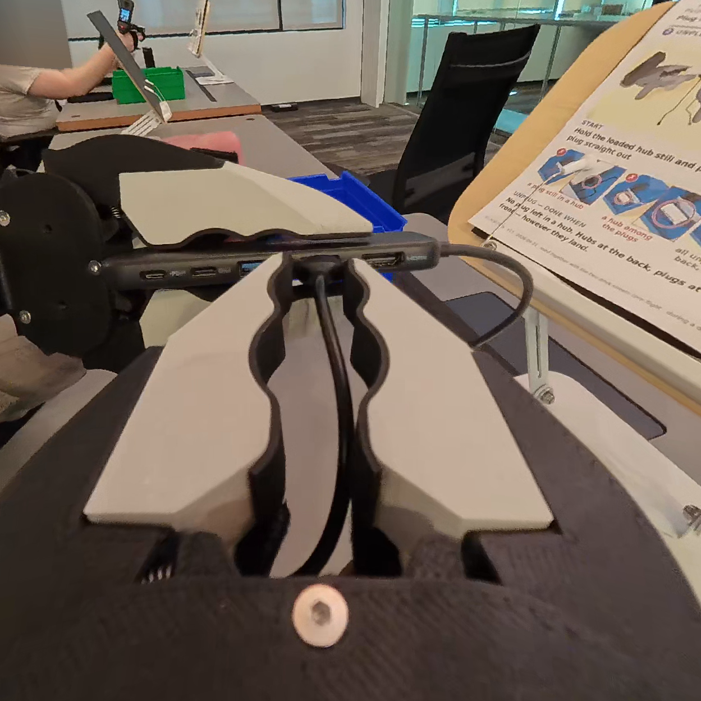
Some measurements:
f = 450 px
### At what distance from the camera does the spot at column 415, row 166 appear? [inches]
50.2 in from the camera.

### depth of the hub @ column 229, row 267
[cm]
I'd say 15.0 cm.

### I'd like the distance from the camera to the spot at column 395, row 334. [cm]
Looks like 10.0 cm.

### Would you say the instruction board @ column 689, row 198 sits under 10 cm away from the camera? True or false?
False.

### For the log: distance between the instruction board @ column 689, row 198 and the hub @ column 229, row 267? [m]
Looks like 0.275 m.

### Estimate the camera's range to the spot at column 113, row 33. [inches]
Roughly 44.9 in.

